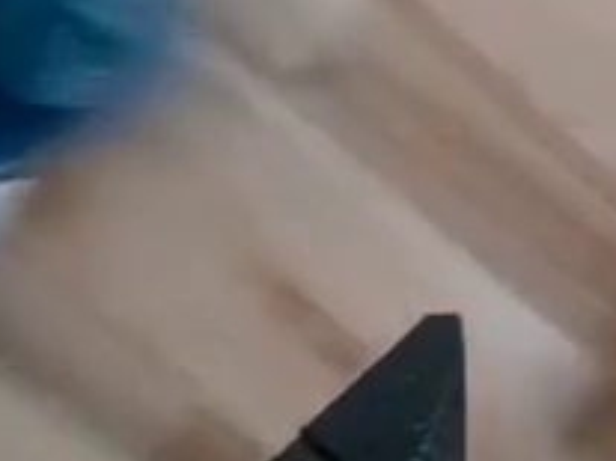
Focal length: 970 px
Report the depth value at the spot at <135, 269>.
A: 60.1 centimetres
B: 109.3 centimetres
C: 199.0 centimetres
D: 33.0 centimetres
D
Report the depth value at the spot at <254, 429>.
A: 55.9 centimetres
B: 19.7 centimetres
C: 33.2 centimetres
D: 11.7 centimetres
C
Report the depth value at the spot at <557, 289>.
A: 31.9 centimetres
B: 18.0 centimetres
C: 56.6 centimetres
A
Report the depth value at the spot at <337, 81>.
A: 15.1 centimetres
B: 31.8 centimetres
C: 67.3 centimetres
B
